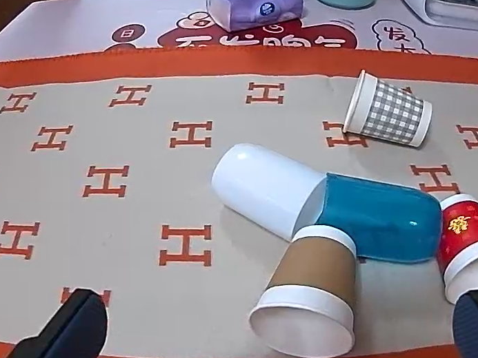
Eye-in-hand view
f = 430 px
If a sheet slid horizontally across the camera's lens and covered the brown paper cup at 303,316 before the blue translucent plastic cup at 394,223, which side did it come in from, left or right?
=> left
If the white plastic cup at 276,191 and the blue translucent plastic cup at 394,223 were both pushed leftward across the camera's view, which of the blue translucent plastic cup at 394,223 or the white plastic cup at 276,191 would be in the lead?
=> the white plastic cup
